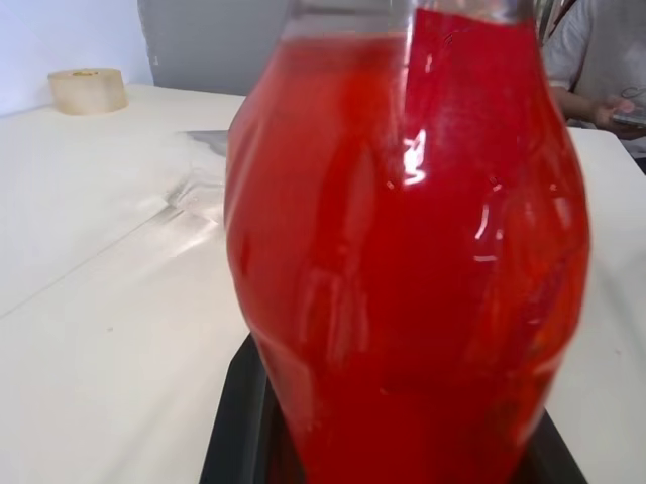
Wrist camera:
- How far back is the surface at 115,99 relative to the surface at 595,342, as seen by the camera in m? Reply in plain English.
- From the viewpoint, the surface at 115,99 is farther than the surface at 595,342 by approximately 0.362 m.
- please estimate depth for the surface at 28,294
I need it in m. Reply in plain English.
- The distance from the camera to the surface at 28,294 is 0.225 m.
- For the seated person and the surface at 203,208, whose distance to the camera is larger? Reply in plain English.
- Ranking the seated person and the surface at 203,208 by depth, the farther comes out as the seated person.
